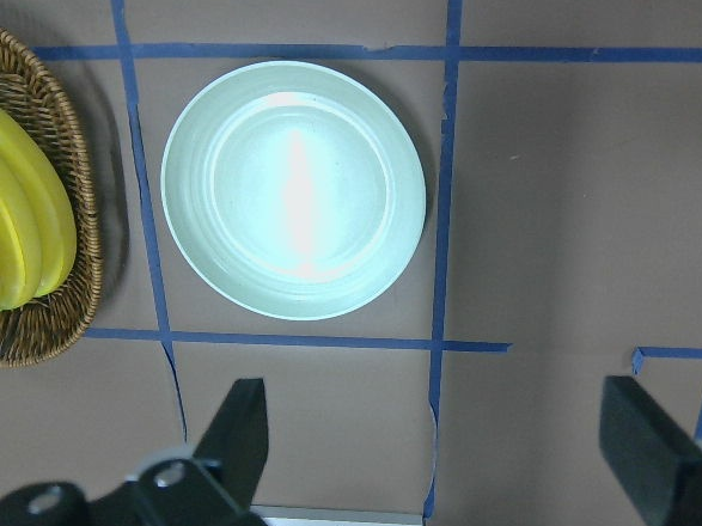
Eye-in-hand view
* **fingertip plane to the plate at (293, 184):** 28.0 centimetres
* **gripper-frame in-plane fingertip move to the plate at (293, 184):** left by 9.3 centimetres, then up by 3.6 centimetres
